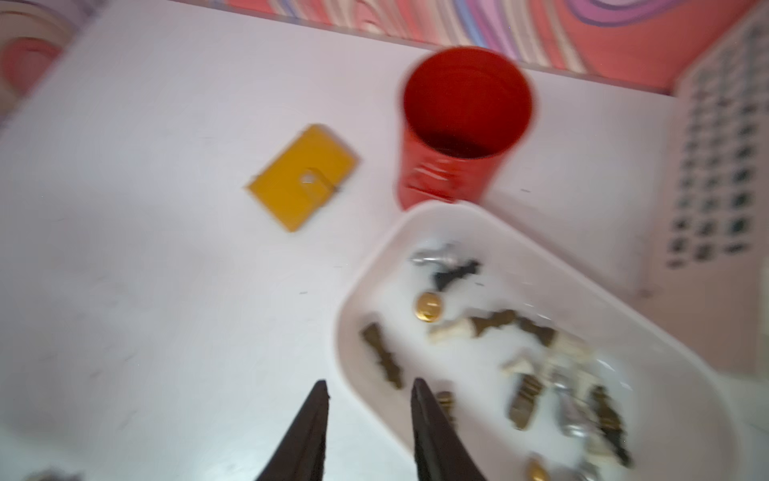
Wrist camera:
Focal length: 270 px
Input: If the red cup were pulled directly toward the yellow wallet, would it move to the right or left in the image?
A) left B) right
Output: A
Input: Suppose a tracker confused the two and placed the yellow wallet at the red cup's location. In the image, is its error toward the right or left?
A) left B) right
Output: B
